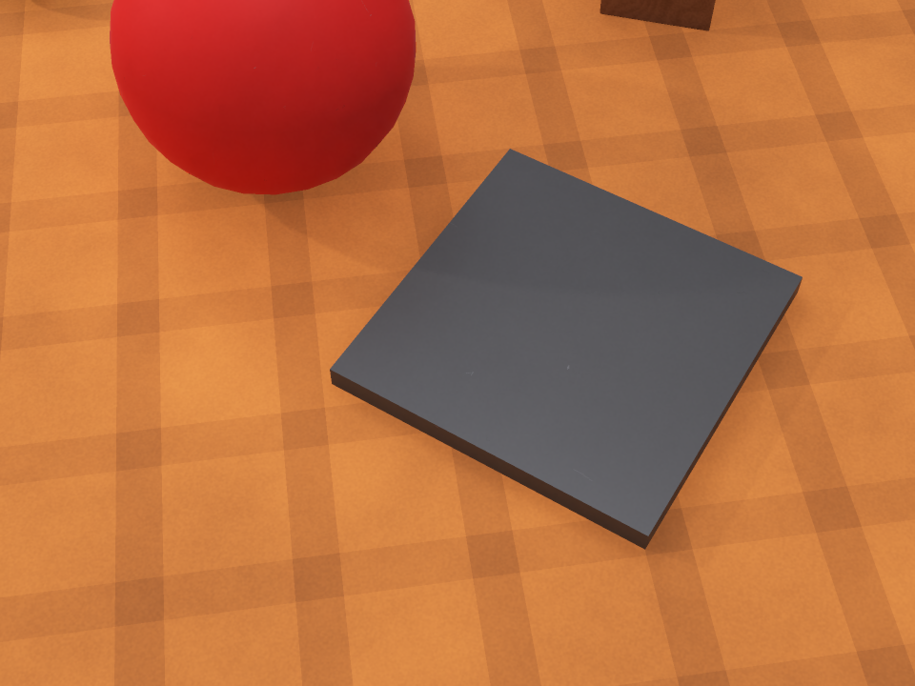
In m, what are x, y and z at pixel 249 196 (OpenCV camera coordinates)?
(-0.055, -0.038, 0.348)

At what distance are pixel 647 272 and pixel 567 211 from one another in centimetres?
2.7

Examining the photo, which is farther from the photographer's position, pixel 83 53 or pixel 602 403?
pixel 83 53

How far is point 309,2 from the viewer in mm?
297

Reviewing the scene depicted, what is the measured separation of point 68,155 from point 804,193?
19.6 centimetres

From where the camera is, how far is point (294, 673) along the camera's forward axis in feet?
0.891

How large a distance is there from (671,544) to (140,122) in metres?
0.159

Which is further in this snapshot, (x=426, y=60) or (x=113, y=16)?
(x=426, y=60)

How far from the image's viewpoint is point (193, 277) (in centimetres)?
33.2

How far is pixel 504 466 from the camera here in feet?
0.969

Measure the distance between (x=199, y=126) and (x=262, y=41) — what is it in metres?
0.026

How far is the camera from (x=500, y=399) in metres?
0.303

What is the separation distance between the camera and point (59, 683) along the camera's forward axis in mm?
271

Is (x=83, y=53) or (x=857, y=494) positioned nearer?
(x=857, y=494)

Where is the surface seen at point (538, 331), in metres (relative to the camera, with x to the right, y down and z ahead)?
(0.019, -0.003, 0.314)

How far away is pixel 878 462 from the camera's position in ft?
0.984

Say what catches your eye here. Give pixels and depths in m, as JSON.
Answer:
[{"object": "tile", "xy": [571, 342], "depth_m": 0.312}]

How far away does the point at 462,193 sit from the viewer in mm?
348
